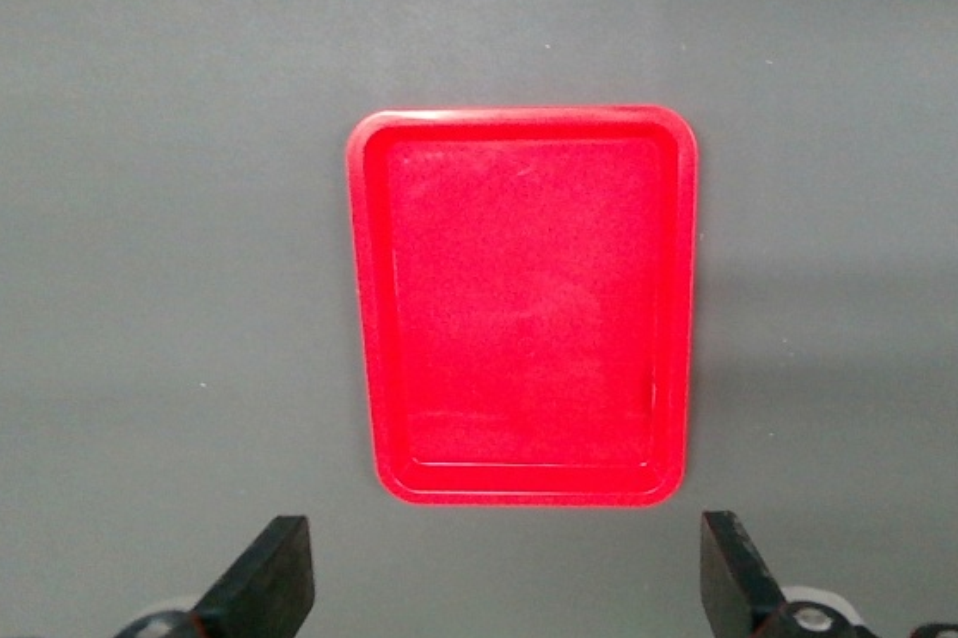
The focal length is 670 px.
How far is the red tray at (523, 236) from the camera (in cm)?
55.8
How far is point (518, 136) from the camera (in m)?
0.52
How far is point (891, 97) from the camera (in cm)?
50.3
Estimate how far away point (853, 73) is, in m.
0.50
